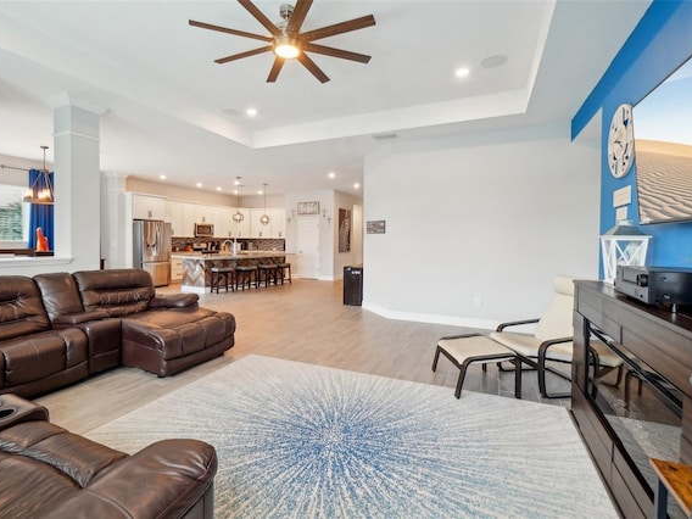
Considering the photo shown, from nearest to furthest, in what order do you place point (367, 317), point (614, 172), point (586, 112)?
point (614, 172), point (586, 112), point (367, 317)

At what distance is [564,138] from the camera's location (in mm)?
4587

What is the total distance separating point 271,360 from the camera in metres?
3.52

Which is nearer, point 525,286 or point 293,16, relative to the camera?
point 293,16

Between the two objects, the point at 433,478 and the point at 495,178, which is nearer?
the point at 433,478

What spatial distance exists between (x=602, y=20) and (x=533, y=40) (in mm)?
844

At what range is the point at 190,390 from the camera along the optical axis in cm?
274

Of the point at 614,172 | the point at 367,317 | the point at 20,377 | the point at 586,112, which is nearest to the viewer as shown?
the point at 20,377

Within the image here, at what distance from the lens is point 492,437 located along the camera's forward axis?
2217 mm

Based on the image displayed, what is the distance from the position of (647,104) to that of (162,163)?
25.9 feet

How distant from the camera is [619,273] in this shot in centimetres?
185

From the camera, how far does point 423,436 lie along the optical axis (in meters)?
2.21

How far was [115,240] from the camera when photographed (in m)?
8.54

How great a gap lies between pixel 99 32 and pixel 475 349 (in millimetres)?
4462

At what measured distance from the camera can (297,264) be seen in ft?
36.8

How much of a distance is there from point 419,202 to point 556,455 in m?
3.90

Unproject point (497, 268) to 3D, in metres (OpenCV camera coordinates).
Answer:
(2.15, 0.13, 4.97)

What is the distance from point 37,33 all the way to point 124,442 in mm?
3731

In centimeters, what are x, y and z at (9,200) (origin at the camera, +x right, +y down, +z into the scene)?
(-715, -125, 699)

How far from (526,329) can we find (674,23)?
143 inches

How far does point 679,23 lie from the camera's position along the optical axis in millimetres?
2012

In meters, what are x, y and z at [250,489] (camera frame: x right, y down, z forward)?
(-0.47, 1.13, 1.67)

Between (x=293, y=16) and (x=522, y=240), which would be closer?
(x=293, y=16)
